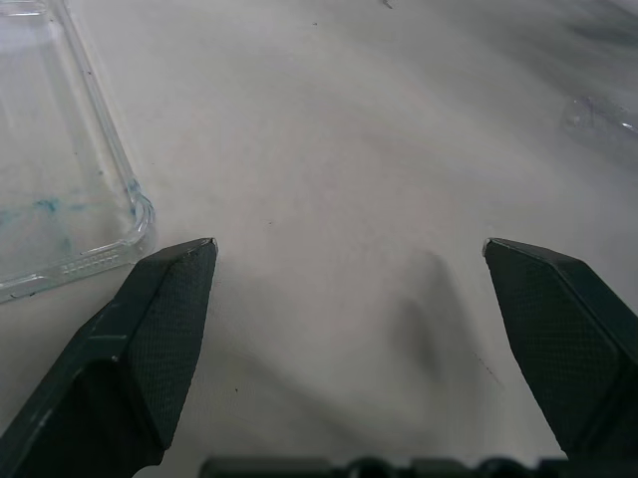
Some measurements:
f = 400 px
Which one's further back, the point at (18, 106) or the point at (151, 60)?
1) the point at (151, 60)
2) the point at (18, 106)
1)
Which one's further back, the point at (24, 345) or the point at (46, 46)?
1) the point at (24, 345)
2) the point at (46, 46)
2)
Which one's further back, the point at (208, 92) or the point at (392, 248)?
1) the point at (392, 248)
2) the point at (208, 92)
2)
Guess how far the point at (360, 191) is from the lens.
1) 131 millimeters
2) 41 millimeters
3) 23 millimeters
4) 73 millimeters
1)
